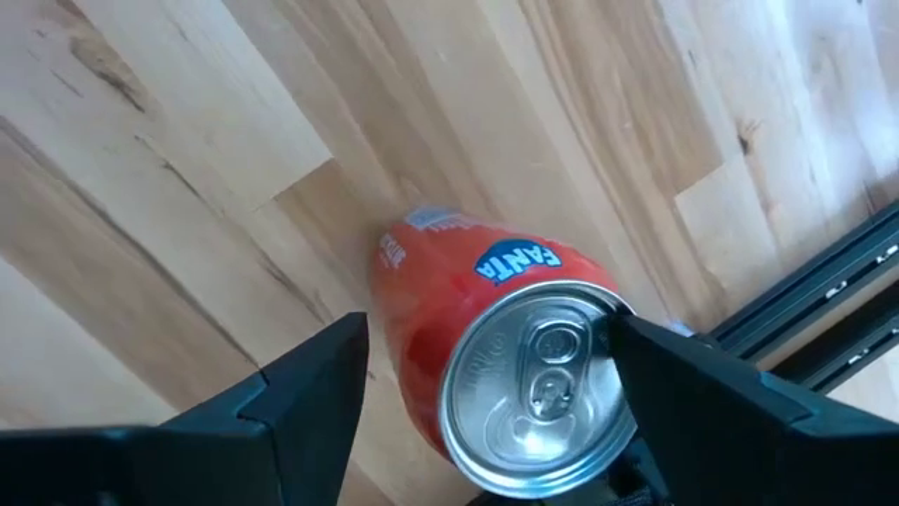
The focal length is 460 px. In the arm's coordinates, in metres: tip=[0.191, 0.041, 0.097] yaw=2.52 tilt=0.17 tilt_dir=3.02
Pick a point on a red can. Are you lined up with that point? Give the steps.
Red can: pixel (495, 301)
Where the gripper would land: (501, 331)
Gap right in the picture ≈ -0.004 m
Gap up in the picture ≈ 0.011 m
Picture right, in the arm's axes = (cos(yaw), sin(yaw)) = (cos(2.52), sin(2.52)) = (-0.813, 0.582)
Picture up, in the arm's axes = (-sin(yaw), cos(yaw)) = (-0.582, -0.813)
Move = gap right × picture right + gap up × picture up = -0.004 × (-0.813, 0.582) + 0.011 × (-0.582, -0.813) = (-0.003, -0.011) m
Goal = tip + move = (0.191, 0.041) + (-0.003, -0.011) = (0.188, 0.030) m
Distance to move = √((-0.003)² + (-0.011)²) = 0.011 m
Lined up (within 0.02 m)? 0.011 < 0.02, so yes
